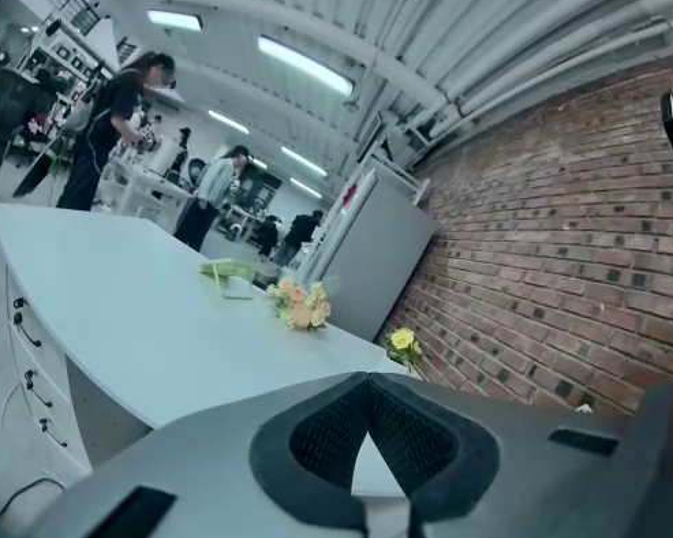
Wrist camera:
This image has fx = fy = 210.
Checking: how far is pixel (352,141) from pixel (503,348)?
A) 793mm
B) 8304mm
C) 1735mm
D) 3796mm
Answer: D) 3796mm
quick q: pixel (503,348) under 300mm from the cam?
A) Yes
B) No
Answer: B) No
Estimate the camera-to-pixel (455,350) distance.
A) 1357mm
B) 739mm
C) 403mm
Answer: B) 739mm
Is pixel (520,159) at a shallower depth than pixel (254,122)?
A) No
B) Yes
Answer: B) Yes
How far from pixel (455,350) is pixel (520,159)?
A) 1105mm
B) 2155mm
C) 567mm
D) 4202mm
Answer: A) 1105mm
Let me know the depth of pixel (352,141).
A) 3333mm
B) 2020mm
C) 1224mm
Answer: A) 3333mm
